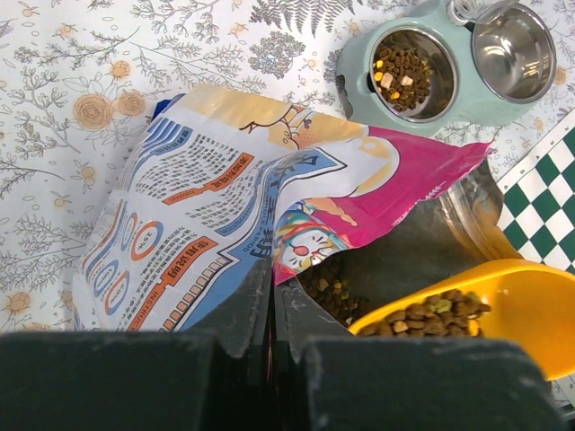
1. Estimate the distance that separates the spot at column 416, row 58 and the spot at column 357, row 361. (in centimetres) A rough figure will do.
roughly 53 cm
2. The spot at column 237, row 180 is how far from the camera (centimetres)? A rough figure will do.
Looks like 20 cm.
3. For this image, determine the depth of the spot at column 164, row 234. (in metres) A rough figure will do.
About 0.20 m from the camera.
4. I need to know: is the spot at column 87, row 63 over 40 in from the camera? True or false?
False
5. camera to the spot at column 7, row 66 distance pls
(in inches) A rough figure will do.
Its depth is about 15 in.
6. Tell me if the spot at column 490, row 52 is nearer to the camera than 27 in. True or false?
True
